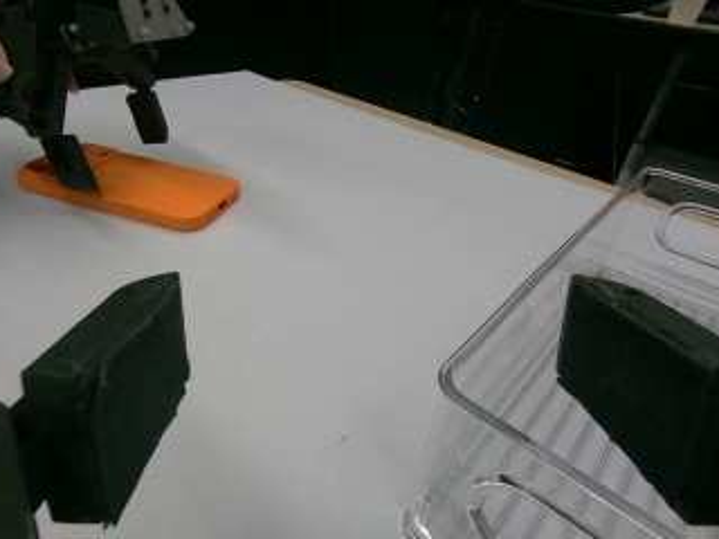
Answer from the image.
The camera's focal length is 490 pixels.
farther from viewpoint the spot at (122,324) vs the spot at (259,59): the spot at (259,59)
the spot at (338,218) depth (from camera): 358 millimetres
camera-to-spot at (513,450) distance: 120 millimetres
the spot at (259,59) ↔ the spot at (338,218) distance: 1240 millimetres
